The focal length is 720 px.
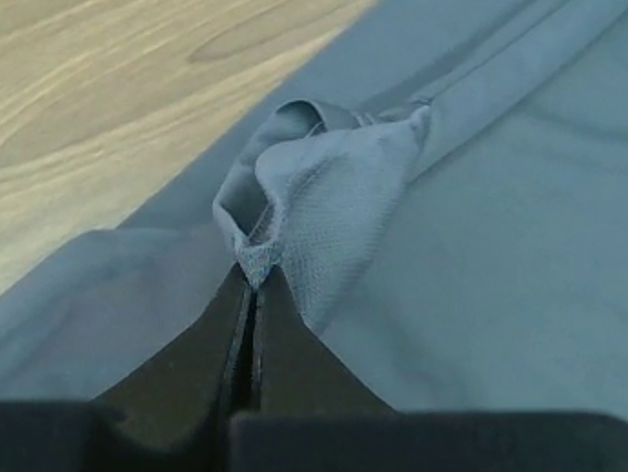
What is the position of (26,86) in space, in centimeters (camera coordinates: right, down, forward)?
(-12.3, -6.4, 29.6)

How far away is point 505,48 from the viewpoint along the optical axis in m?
0.313

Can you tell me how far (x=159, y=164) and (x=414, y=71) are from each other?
0.117 meters

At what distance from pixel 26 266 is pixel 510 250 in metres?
0.204

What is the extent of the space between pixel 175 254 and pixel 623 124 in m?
0.208

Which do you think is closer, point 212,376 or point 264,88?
point 212,376

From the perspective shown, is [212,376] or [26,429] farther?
[212,376]

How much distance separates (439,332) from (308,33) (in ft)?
0.465

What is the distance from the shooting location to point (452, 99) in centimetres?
30.5

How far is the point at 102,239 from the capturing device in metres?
0.288

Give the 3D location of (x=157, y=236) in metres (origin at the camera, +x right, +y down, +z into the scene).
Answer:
(-0.064, 0.000, 0.289)

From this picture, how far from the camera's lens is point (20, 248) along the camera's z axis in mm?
289

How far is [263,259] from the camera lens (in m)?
0.139

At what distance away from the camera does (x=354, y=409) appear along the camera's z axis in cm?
8.2

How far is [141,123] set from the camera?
0.986 ft

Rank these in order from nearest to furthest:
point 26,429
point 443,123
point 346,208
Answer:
point 26,429
point 346,208
point 443,123

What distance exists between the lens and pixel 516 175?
316 millimetres

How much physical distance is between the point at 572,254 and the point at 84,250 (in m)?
0.208

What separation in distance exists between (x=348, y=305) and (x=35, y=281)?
12.8 cm

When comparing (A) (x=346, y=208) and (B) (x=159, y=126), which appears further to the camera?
(B) (x=159, y=126)

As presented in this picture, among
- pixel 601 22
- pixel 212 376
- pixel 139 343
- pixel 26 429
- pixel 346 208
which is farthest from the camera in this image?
pixel 601 22

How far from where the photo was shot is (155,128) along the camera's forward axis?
0.301 m

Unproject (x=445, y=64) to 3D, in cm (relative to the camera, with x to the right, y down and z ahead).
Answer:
(5.7, -7.5, 31.1)
